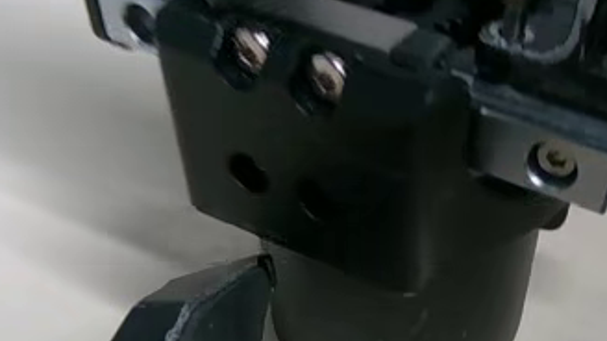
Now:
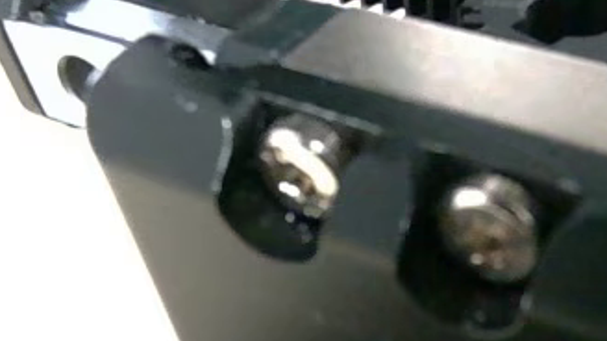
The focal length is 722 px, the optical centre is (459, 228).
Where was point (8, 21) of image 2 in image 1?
out of view
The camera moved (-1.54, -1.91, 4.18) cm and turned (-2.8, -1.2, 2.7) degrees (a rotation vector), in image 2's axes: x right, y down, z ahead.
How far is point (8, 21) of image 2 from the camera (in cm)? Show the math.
Match in image 1: out of view, so can't triangulate
Estimated depth ≈ 5.2 cm
